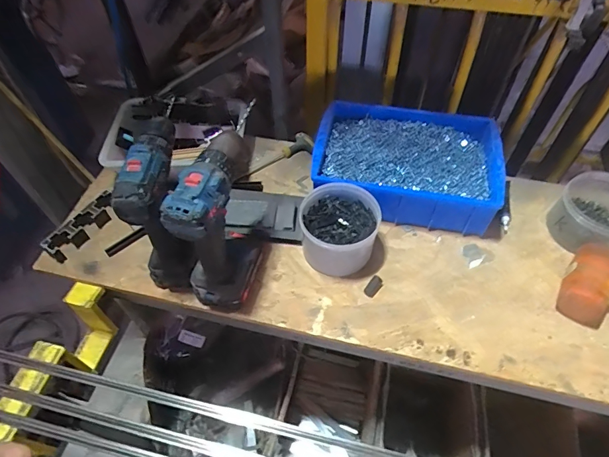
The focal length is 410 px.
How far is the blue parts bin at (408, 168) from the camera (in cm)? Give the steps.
Edge pixels: (312, 157), (505, 179)
Real size ≈ 33.7 cm
Apparent size = √((505 − 312)² + (179 − 157)²) = 194 px
Depth = focal length × real size / apparent size = 410 × 33.7 / 194 = 71.2 cm
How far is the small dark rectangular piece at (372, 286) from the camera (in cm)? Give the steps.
Edge pixels: (380, 277), (366, 295)
Real size ≈ 3.5 cm
Apparent size = √((380 − 366)² + (295 − 277)²) = 23 px
Depth = focal length × real size / apparent size = 410 × 3.5 / 23 = 62.4 cm
